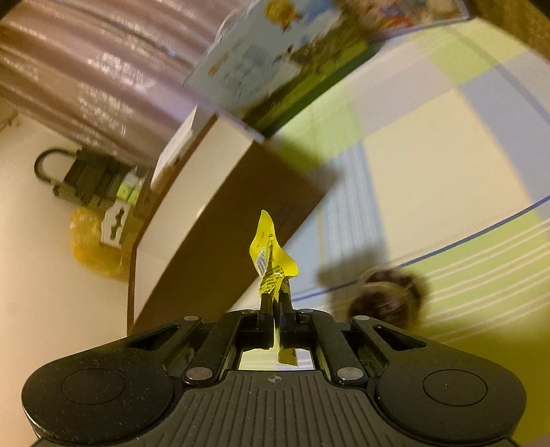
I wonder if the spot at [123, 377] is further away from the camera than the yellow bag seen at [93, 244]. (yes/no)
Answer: No
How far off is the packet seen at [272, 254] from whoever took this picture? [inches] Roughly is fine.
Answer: 6 inches
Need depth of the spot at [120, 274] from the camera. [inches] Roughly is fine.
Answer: 59 inches
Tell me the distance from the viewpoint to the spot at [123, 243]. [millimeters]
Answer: 1212 millimeters
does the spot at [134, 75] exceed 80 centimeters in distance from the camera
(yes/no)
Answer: Yes
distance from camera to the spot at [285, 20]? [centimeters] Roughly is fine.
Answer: 29 centimeters
